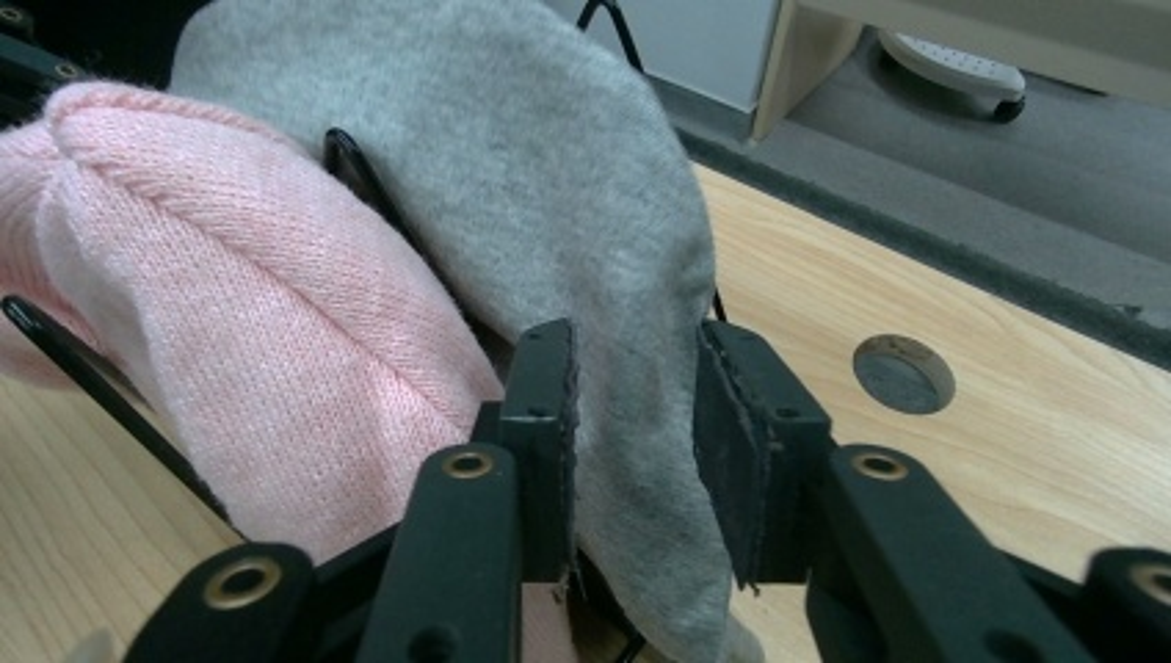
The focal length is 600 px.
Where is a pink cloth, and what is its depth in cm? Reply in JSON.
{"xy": [189, 241], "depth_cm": 9.7}
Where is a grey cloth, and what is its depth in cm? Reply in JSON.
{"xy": [509, 128], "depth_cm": 12.0}
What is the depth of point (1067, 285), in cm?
113.0
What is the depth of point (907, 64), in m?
1.54
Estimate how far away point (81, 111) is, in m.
0.10
